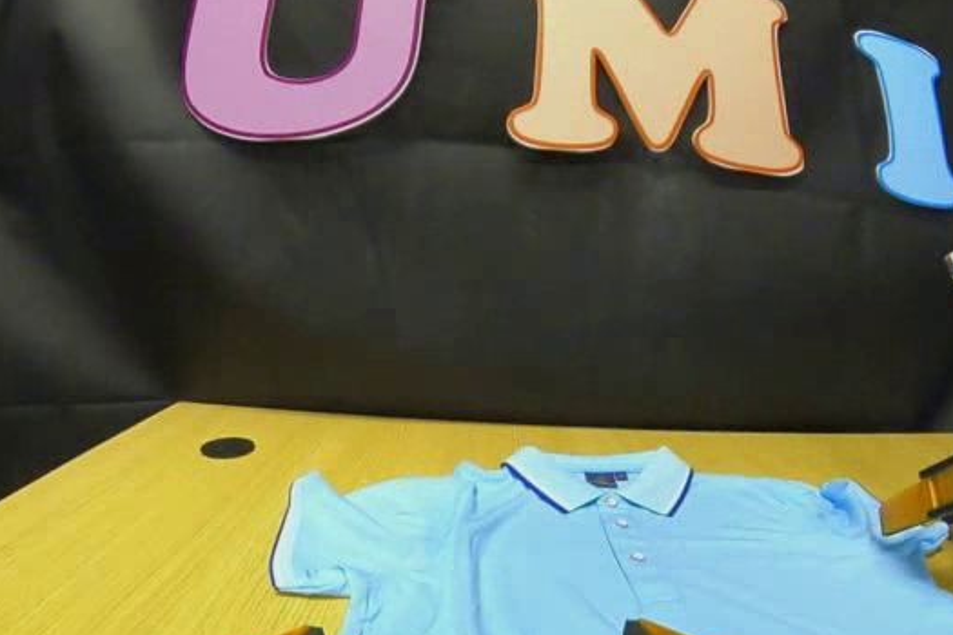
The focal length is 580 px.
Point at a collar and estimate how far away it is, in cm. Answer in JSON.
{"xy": [656, 483], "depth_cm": 46.3}
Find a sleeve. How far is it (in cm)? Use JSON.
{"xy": [358, 537], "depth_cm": 38.0}
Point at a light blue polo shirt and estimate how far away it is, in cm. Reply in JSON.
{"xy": [510, 601], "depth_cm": 31.8}
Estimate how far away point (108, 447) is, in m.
0.499
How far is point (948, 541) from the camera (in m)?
0.356
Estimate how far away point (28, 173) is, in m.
0.504
